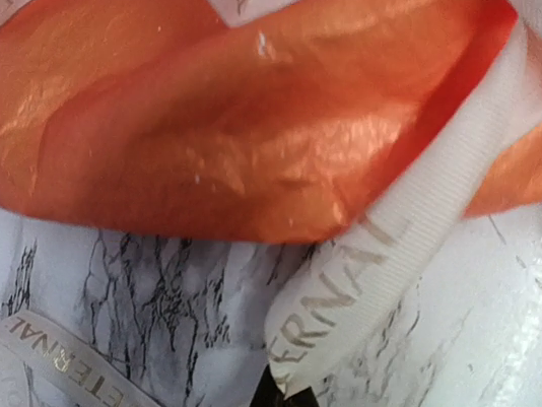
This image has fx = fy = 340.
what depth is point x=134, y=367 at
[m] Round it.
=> ~0.11 m
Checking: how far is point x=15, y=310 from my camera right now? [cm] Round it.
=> ~14 cm
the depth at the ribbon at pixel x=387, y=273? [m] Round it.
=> ~0.08 m
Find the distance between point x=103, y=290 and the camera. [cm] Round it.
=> ~12 cm
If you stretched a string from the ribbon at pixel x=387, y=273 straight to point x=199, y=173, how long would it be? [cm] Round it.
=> ~5 cm
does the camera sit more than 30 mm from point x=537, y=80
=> yes
